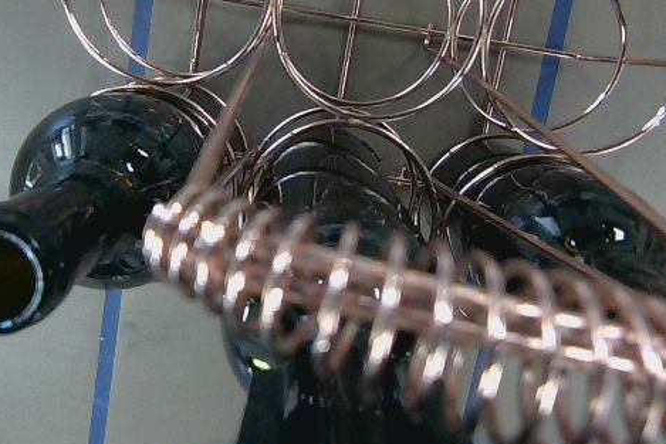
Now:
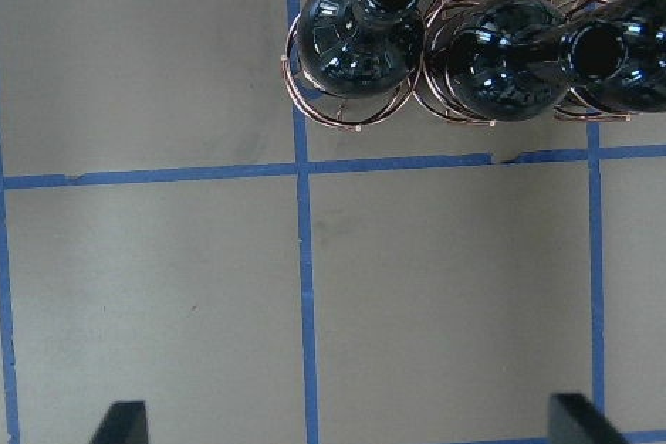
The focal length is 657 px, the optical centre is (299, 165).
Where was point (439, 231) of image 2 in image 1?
hidden
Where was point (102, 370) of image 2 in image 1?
out of view
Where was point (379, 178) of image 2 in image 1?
hidden
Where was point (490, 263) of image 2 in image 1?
hidden
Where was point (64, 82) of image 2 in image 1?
out of view
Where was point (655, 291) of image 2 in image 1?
out of view
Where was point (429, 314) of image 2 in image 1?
out of view
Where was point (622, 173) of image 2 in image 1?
hidden
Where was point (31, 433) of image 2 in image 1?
out of view
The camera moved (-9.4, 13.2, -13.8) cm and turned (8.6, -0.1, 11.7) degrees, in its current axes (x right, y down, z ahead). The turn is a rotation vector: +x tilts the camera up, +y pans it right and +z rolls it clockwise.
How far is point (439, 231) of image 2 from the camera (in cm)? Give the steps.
In image 1: hidden, so can't triangulate
Depth: about 53.3 cm
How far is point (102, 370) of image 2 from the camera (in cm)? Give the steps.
In image 1: out of view, so can't triangulate
Depth: about 53.5 cm
